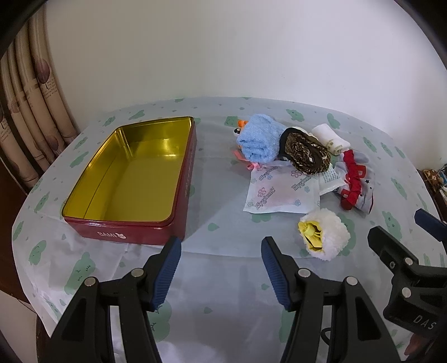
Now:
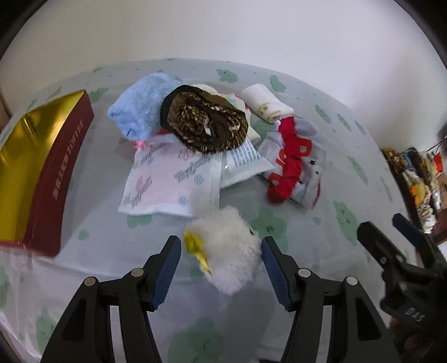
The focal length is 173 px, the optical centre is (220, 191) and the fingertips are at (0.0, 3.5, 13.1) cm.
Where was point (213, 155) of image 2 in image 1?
[313, 175]
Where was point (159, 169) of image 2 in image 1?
[278, 182]
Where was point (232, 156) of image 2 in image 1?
[323, 176]
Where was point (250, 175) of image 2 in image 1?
[333, 188]
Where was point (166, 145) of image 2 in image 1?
[278, 168]
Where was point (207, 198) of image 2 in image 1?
[313, 201]
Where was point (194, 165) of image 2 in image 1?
[303, 180]
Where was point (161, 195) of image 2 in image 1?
[281, 199]
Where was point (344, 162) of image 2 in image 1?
[388, 183]
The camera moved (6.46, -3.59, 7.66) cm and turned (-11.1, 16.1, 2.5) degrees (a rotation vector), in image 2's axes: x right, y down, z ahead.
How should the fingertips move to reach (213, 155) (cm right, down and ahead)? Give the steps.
Same point in image 1: (313, 175)
Lens distortion: too large to triangulate
Estimated depth ≈ 13.9 cm
Right of the camera = (x - centre x) * depth / focal length = (213 - 220) * 13.9 / 173 = -0.6 cm
Down from the camera = (y - centre y) * depth / focal length = (155 - 191) * 13.9 / 173 = -2.9 cm
From the fingertips = (right, down, depth) - fingertips = (-0.6, -2.9, 13.9) - (0.0, 3.5, 13.1) = (-0.6, -6.4, 0.8) cm
Between the fingers? no
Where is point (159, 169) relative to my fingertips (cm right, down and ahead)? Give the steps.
Same point in image 1: (278, 182)
Lens distortion: too large to triangulate
Estimated depth ≈ 13.9 cm
Right of the camera ≈ -5.2 cm
Down from the camera ≈ -1.9 cm
From the fingertips = (right, down, depth) - fingertips = (-5.2, -1.9, 13.9) - (0.0, 3.5, 13.1) = (-5.2, -5.4, 0.8) cm
Between the fingers? no
